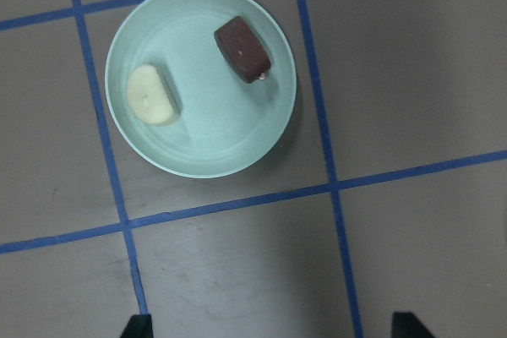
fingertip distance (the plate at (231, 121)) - 11.9 inches
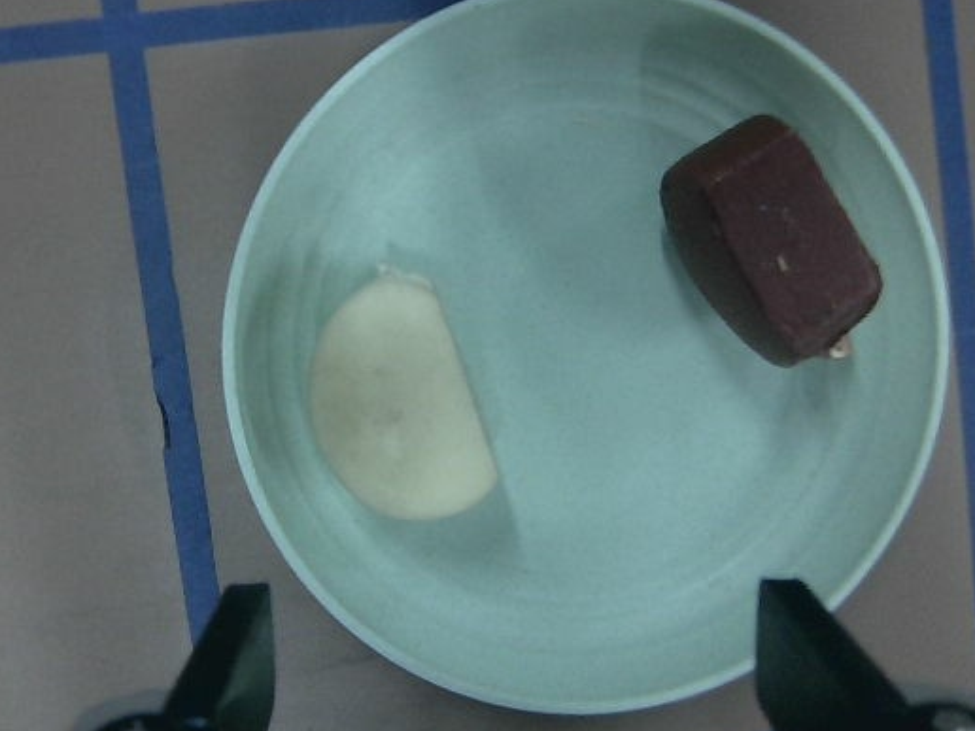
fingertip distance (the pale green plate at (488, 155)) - 5.3 inches
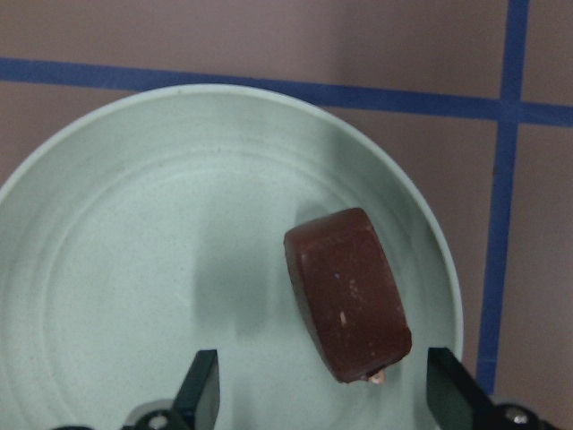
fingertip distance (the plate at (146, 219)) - 3.7 inches
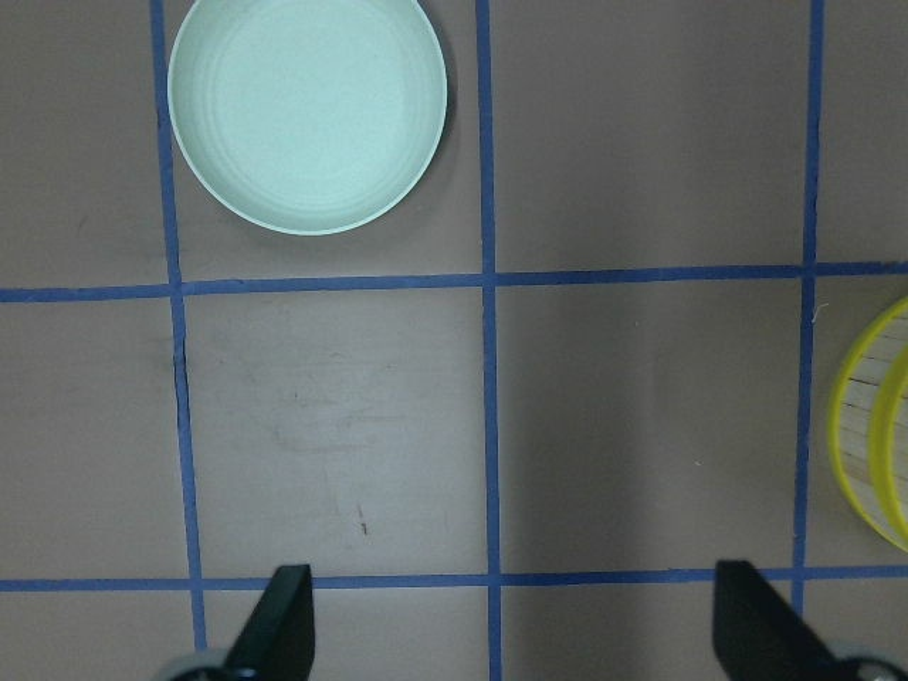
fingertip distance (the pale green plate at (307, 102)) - 16.6 inches
